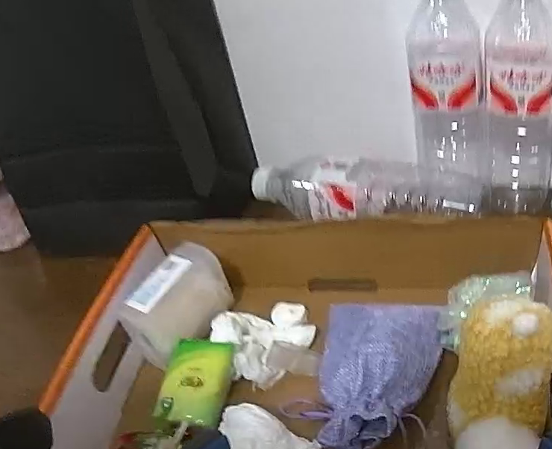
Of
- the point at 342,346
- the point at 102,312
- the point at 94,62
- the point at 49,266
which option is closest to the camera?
the point at 342,346

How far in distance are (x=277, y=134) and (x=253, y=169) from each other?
49 mm

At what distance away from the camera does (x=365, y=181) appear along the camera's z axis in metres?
0.47

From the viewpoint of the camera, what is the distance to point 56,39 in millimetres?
449

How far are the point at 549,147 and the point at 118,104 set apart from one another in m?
0.37

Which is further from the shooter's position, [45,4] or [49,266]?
[49,266]

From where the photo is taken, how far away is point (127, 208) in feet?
1.77

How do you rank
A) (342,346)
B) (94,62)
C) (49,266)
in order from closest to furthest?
(342,346) < (94,62) < (49,266)

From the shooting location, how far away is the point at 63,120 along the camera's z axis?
501mm

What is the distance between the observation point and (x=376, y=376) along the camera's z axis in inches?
12.91

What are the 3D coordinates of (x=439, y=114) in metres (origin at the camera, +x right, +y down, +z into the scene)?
(0.135, -0.096, 0.452)

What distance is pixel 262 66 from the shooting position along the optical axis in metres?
0.54

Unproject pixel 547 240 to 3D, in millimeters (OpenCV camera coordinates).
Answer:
(187, 8, 353)

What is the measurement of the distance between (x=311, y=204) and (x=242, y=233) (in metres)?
0.08

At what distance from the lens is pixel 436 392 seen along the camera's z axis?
0.35 m

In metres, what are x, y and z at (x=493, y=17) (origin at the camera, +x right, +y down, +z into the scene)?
(0.174, -0.181, 0.423)

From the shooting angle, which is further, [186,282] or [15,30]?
[15,30]

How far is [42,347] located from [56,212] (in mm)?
151

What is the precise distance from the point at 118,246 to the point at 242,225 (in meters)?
0.19

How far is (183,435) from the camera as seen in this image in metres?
0.35

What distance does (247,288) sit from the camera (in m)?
0.48

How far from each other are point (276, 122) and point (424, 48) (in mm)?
193

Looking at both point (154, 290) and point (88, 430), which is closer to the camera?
point (88, 430)
